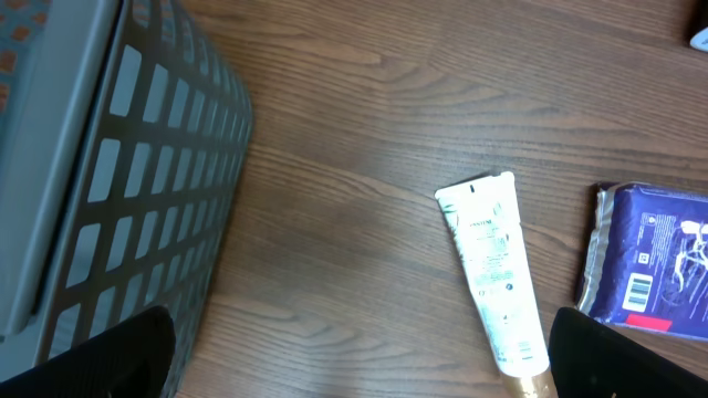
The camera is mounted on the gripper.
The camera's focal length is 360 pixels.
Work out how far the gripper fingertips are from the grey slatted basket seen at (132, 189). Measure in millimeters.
132 millimeters
